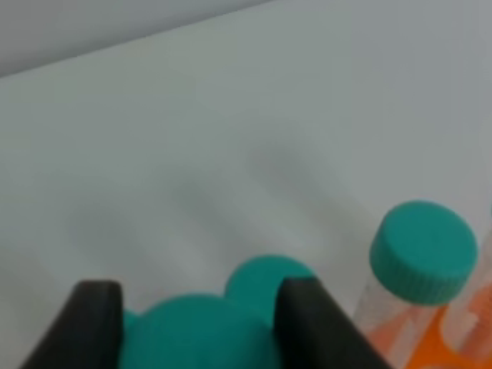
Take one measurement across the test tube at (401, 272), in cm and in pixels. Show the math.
Physical span ≈ 1.8 cm
Opposite edges: (371, 250), (442, 303)
Span in the image = √((442 − 371)² + (303 − 250)²) = 89 px
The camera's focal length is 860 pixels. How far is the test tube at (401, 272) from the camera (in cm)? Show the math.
Depth = focal length × physical span / span in the image = 860 × 1.8 / 89 = 17.4 cm
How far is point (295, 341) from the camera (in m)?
0.104
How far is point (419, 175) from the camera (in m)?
0.369
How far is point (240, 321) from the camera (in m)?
0.108
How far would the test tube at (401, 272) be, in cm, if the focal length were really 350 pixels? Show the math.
Depth = focal length × physical span / span in the image = 350 × 1.8 / 89 = 7.1 cm
